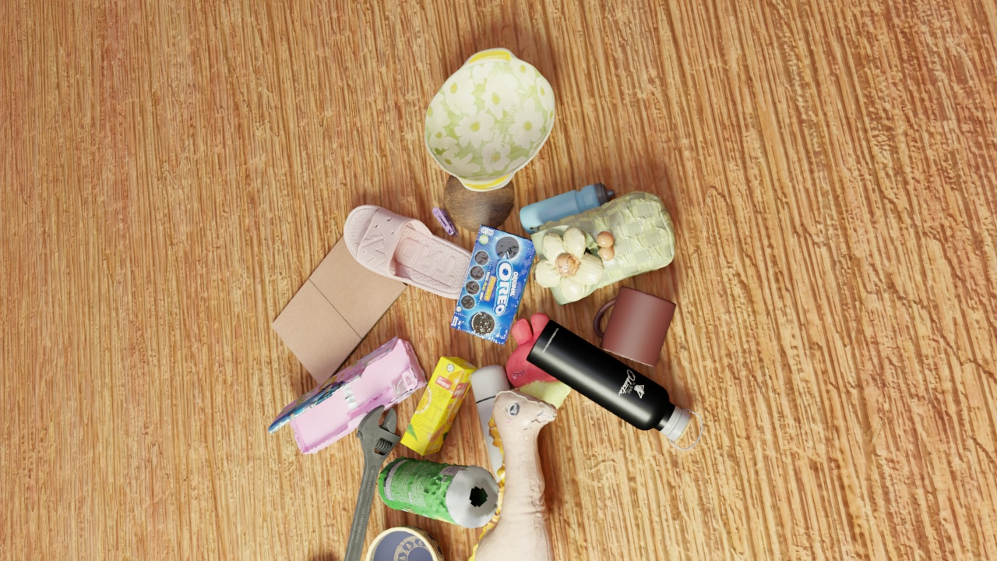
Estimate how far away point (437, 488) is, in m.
0.878
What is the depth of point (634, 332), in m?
0.875
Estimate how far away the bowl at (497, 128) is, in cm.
100.8
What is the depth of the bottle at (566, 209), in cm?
97.0
